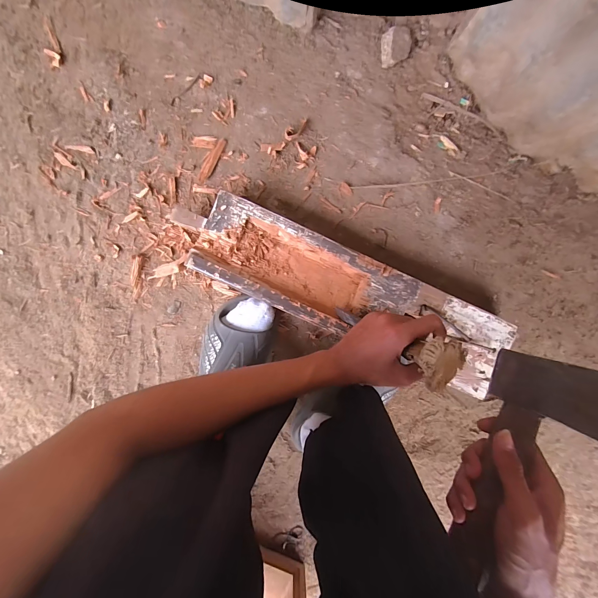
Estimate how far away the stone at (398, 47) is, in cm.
48.4
